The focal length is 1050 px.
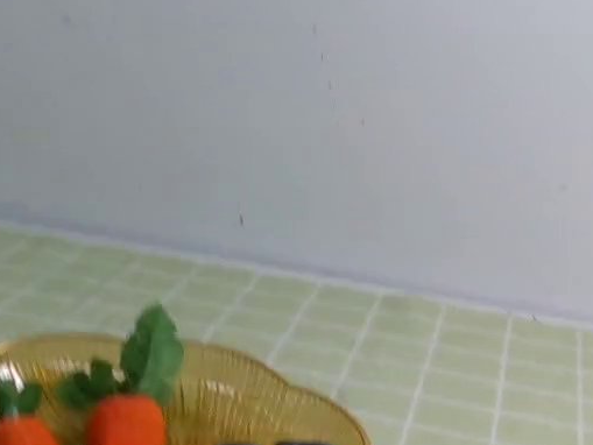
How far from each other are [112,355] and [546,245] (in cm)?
35.2

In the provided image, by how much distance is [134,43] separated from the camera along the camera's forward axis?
0.81 metres

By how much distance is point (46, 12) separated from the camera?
82.1 centimetres

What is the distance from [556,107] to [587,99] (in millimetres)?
21

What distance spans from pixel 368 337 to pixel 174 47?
0.27 metres

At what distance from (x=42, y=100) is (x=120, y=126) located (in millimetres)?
69

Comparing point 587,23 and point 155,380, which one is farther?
point 587,23

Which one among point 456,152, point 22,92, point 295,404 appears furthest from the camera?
point 22,92

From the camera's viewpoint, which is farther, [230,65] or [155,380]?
[230,65]

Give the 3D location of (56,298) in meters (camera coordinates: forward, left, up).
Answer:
(0.735, 0.169, -0.054)

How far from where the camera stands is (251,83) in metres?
0.80

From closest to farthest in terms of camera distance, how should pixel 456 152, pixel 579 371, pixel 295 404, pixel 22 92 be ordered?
pixel 295 404 < pixel 579 371 < pixel 456 152 < pixel 22 92

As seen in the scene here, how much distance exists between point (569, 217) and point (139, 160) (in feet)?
1.09

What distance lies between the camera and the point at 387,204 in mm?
798

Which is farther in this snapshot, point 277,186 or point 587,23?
point 277,186

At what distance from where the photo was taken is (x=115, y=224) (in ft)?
2.83

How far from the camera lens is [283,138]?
0.80 meters

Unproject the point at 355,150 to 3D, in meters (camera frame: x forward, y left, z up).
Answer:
(0.791, -0.044, 0.053)

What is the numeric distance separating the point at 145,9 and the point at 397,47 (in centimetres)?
19.4

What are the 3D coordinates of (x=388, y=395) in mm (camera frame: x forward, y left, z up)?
(643, -56, -105)

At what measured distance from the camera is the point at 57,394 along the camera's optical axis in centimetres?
55.1

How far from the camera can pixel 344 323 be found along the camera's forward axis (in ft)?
2.43

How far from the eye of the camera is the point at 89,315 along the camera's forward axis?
0.71m
